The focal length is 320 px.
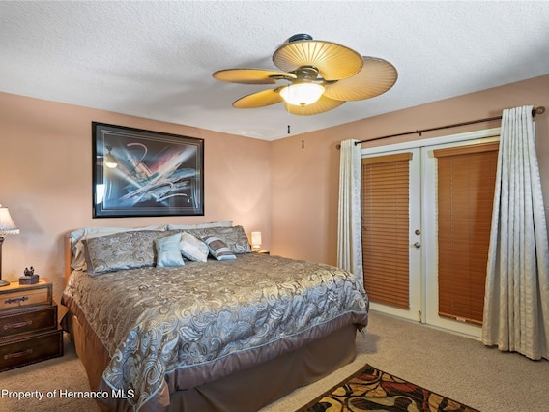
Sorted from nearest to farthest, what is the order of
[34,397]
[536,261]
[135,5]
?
[135,5], [34,397], [536,261]

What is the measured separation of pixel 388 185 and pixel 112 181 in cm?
324

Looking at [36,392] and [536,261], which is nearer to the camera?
[36,392]

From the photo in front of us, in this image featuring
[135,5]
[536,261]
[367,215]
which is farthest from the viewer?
[367,215]

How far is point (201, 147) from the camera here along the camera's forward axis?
173 inches

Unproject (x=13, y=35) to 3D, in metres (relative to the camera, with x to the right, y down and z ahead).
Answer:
(-1.72, -1.12, 2.07)

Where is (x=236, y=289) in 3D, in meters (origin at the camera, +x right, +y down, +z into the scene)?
(-0.26, 0.56, 2.12)

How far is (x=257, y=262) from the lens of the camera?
316 centimetres

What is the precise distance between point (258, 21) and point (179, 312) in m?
1.79

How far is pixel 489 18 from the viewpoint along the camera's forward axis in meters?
1.96

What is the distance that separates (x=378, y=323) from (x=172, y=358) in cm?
265

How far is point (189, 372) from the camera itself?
1708 mm

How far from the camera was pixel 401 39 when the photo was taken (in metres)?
2.17

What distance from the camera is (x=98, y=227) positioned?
3.41 m

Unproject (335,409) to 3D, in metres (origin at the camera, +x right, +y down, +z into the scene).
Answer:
(0.40, 1.32, 2.06)

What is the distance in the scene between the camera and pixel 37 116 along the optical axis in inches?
124

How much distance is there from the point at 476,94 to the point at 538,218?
131cm

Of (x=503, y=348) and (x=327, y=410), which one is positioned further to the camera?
(x=503, y=348)

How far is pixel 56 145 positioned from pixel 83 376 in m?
2.26

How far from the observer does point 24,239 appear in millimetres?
3067

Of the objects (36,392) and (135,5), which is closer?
(135,5)

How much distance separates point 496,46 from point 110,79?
3.08 metres

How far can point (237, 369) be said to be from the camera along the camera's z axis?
1.89m
